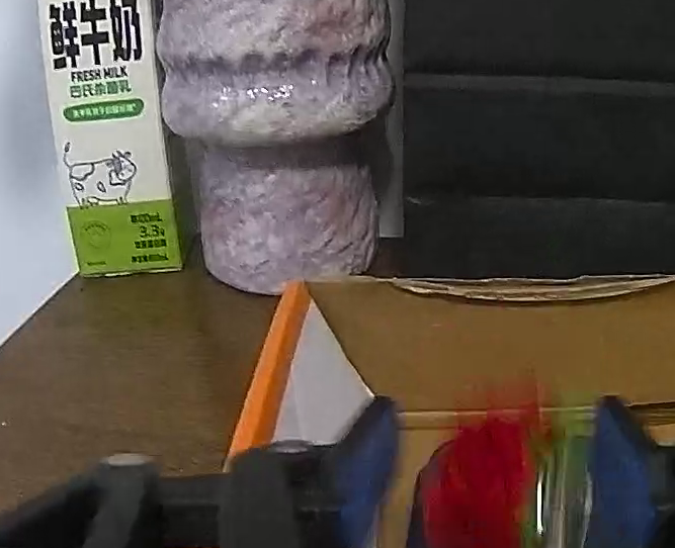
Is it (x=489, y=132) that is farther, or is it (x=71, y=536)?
(x=489, y=132)

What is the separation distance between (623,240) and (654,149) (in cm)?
5.2

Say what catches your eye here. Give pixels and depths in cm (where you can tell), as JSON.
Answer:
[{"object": "milk carton", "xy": [109, 97], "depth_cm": 43.7}, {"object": "orange-edged cardboard box", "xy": [666, 335], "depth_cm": 29.0}, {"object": "red artificial flower", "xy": [484, 501]}]

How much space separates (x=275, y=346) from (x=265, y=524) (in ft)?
0.551

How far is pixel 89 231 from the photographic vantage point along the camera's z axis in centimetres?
47.4

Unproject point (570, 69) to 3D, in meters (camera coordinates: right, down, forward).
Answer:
(0.113, -0.102, 0.352)

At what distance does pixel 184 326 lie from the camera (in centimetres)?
42.4

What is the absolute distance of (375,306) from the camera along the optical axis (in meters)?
0.299

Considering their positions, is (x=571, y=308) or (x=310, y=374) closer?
(x=310, y=374)

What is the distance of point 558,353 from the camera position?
0.983 ft

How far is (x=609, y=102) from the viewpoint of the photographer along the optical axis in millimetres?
352

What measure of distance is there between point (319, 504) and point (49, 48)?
40.9 centimetres

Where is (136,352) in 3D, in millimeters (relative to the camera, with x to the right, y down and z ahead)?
(-111, 43, 401)

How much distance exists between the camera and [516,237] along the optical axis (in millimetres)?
390

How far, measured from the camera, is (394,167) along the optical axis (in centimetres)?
45.7

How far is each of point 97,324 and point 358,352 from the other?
0.642 feet

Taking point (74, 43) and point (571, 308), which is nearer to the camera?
point (571, 308)

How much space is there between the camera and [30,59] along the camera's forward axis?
1.818 ft
